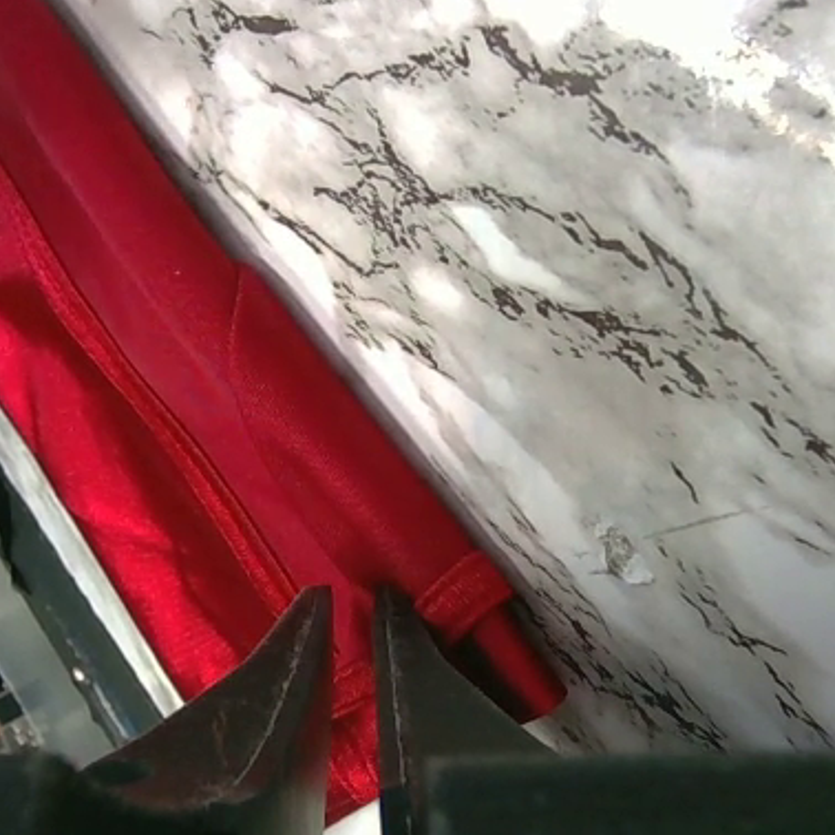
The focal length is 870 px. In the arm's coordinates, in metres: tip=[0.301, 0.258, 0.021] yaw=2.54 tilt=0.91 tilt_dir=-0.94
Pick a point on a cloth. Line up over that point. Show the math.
Cloth: at (224, 471)
Spot straight below the gripper: (363, 602)
Offset right in the image ≈ -0.049 m
Offset up in the image ≈ 0.001 m
Image right, in the arm's axes = (cos(yaw), sin(yaw)) = (cos(2.54), sin(2.54)) = (-0.824, 0.566)
Image up, in the arm's axes = (-sin(yaw), cos(yaw)) = (-0.566, -0.824)
Move = offset right × image right + offset up × image up = -0.049 × (-0.824, 0.566) + 0.001 × (-0.566, -0.824) = (0.040, -0.029) m
Target = tip + move = (0.301, 0.258) + (0.040, -0.029) = (0.341, 0.229) m
Length of the move = √(0.040² + (-0.029)²) = 0.049 m
Lined up already (within 0.02 m)? 0.049 ≥ 0.02, so no
